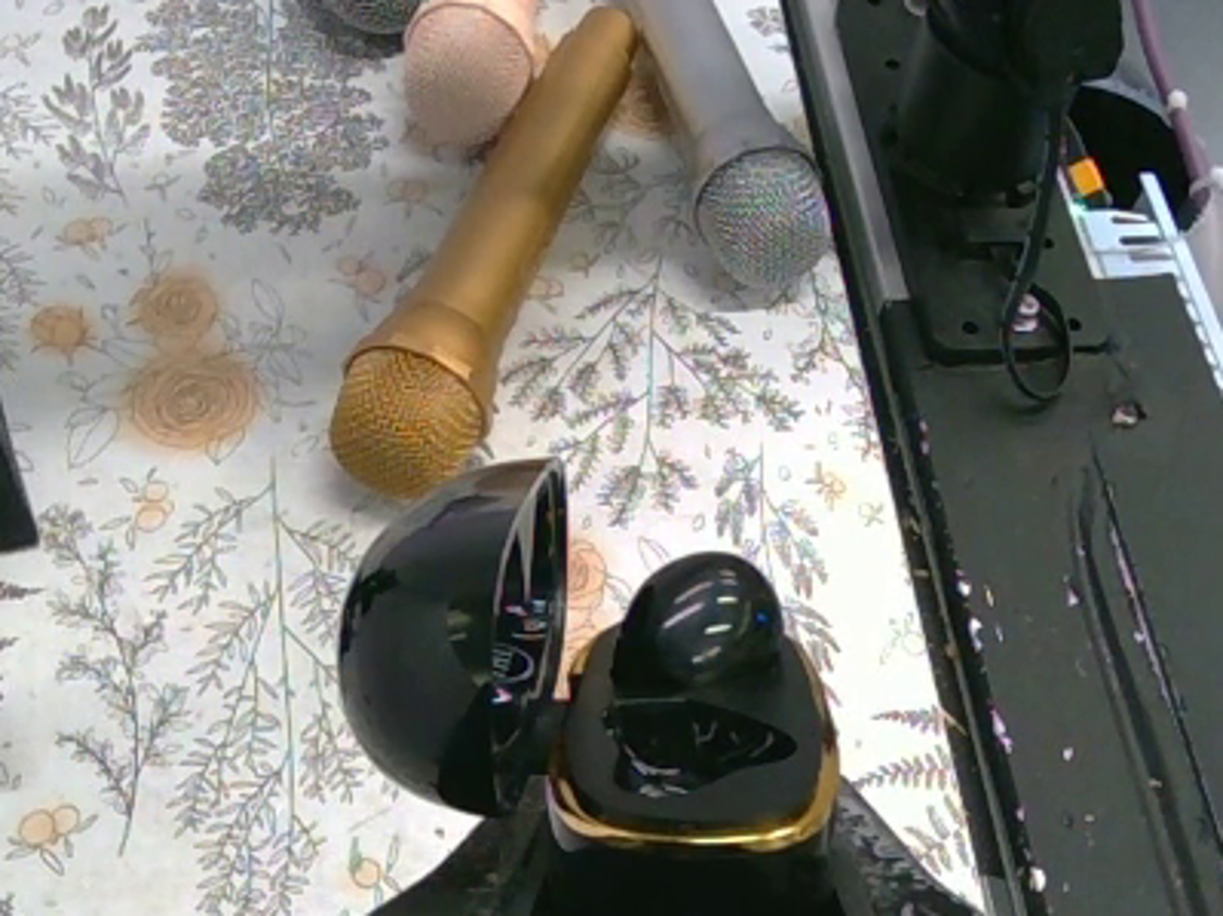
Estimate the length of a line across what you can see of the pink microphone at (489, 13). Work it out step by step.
Physical size ≈ 4.0 cm
Endpoints: (427, 2), (535, 22)
Size in the image = √((535 - 427)² + (22 - 2)²) = 110 px
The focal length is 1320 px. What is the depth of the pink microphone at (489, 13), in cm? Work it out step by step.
Distance = focal length × physical size / size in the image = 1320 × 4.0 / 110 = 48.0 cm
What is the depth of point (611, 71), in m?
0.51
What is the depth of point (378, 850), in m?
0.38
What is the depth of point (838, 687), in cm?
41.8
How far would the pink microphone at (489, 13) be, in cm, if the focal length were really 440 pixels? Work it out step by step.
Distance = focal length × physical size / size in the image = 440 × 4.0 / 110 = 16.0 cm
